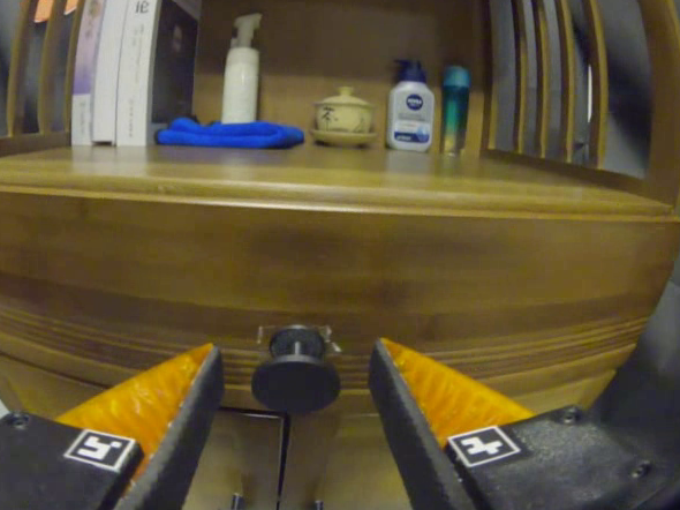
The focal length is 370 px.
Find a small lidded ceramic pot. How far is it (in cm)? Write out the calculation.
Position in the image: (344, 115)
Opposite edges: (315, 117), (374, 117)
Apparent size = 374 - 315 = 59 px
Physical size ~ 7.5 cm
Depth = focal length * physical size / apparent size = 370 * 7.5 / 59 = 47.0 cm
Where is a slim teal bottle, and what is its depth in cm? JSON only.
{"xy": [455, 104], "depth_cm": 49.4}
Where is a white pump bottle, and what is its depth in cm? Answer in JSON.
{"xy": [241, 75], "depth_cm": 46.4}
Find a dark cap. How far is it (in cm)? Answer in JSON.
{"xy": [412, 70], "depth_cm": 48.1}
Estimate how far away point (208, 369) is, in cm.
12.2
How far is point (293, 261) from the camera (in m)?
0.150
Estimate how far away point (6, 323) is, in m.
0.171
